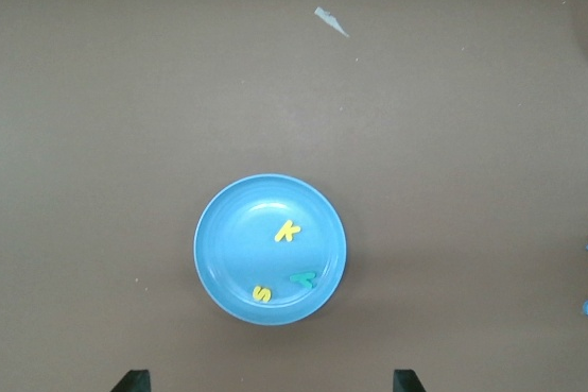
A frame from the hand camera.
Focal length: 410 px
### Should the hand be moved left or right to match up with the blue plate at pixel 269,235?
left

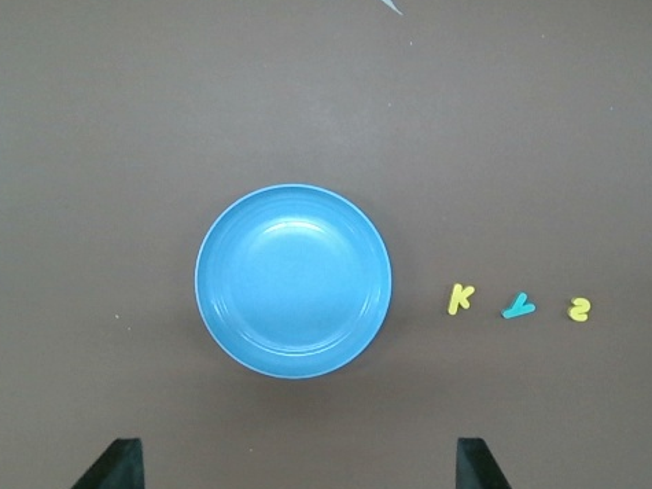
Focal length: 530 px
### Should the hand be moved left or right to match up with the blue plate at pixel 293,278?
left

